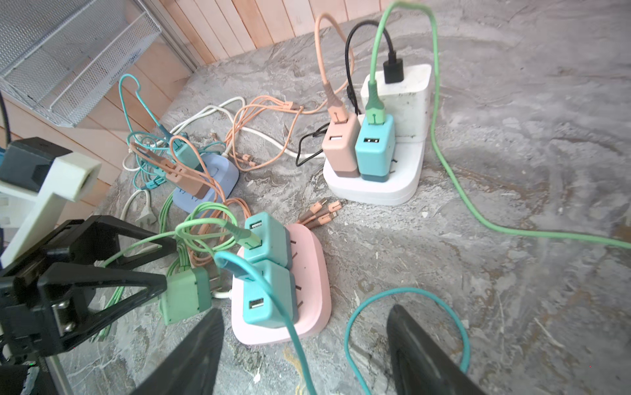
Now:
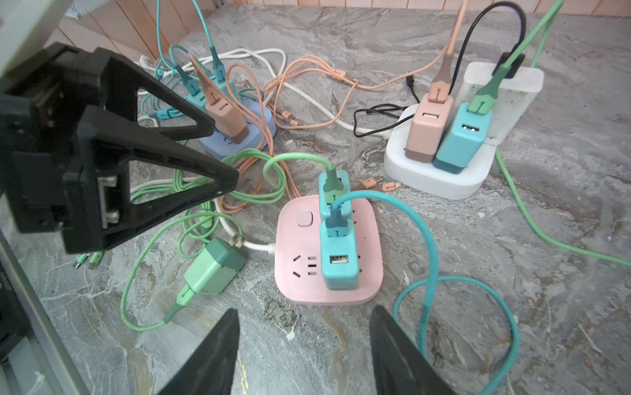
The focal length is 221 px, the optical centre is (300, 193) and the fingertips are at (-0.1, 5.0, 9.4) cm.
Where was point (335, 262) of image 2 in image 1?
[254, 306]
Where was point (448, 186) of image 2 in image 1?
[382, 195]
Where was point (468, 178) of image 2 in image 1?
[399, 182]
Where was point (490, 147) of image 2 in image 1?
[416, 145]
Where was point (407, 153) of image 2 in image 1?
[336, 173]
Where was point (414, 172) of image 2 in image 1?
[348, 189]
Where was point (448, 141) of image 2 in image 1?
[358, 156]
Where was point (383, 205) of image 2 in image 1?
[332, 226]
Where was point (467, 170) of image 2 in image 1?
[395, 174]
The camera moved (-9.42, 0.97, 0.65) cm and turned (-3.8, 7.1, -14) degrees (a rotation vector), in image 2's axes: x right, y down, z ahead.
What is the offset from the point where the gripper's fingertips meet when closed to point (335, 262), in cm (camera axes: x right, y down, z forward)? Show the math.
In image 1: (254, 306)
Lens distortion: small
Corrected for the turn = (254, 306) rotated by (3.8, -7.1, 14) degrees = (202, 275)
Parallax in x = 202 - 335 = -133 px
Pixels from centre = 202 - 300 = -98 px
Depth = (focal length * move right - pixels from centre * move ahead) / parallax = (221 * (-9.42) - (-98) * 0.65) / (-133) = (-2081.82 - (-63.7)) / (-133) = -2018.12 / (-133) = 15.2 cm
Right of the camera: about 2.4 cm
Down from the camera: about 4.5 cm
From the fingertips = (right, down, depth) - fingertips = (2.4, 4.5, 15.2) - (-0.1, 5.0, 9.4) = (2.5, -0.5, 5.8) cm
Between the fingers? no
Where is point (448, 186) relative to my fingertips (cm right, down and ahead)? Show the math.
In image 1: (382, 195)
Lens distortion: small
Corrected for the turn = (382, 195) rotated by (3.8, -7.1, 14) degrees = (351, 196)
Parallax in x = 351 - 448 = -97 px
Pixels from centre = 351 - 300 = 51 px
Depth = (focal length * move right - pixels from centre * move ahead) / parallax = (221 * (-9.42) - 51 * 0.65) / (-97) = (-2081.82 - 33.15) / (-97) = -2114.97 / (-97) = 21.8 cm
Right of the camera = (x - centre x) * depth / focal length = (448 - 300) * 21.8 / 221 = 14.6 cm
Down from the camera = (y - centre y) * depth / focal length = (186 - 193) * 21.8 / 221 = -0.7 cm
From the fingertips = (right, down, depth) - fingertips = (14.6, -0.7, 21.8) - (-0.1, 5.0, 9.4) = (14.7, -5.7, 12.4) cm
Between the fingers? no
